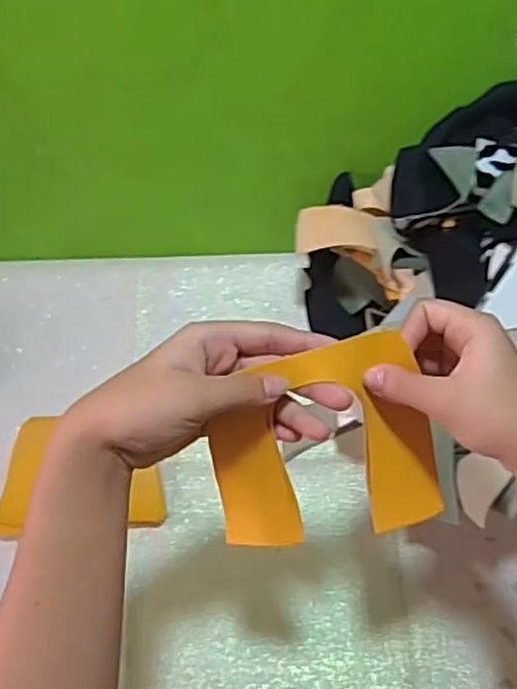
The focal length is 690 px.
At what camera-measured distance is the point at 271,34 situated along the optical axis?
0.641 meters

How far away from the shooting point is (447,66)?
2.196ft

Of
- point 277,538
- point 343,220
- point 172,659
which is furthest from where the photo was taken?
point 343,220

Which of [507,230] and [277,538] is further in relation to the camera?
[507,230]

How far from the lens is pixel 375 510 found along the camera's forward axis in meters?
0.398

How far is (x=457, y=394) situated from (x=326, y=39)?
1.359 ft

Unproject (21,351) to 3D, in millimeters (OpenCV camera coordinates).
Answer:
(-260, 14, 801)

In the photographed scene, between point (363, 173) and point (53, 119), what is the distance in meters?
0.313

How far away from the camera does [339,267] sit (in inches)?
31.23

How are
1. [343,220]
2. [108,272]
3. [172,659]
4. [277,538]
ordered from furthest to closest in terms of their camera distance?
[108,272]
[343,220]
[172,659]
[277,538]

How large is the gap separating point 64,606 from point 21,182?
560 millimetres

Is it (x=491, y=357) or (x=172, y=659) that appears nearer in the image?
(x=491, y=357)

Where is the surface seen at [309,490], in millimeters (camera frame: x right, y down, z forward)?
(53, 150, 687)

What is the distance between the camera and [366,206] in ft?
2.335

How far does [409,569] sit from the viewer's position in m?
0.623

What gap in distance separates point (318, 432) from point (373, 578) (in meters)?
0.305

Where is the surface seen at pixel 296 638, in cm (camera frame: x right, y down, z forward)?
(3.5, 27.0, 59.9)

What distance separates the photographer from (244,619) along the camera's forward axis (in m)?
0.611

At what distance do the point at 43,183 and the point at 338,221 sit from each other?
323 millimetres

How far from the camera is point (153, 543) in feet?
2.186

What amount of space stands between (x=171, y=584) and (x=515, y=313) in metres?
0.395

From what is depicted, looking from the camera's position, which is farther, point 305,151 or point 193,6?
point 305,151

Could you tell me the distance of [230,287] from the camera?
0.846 metres
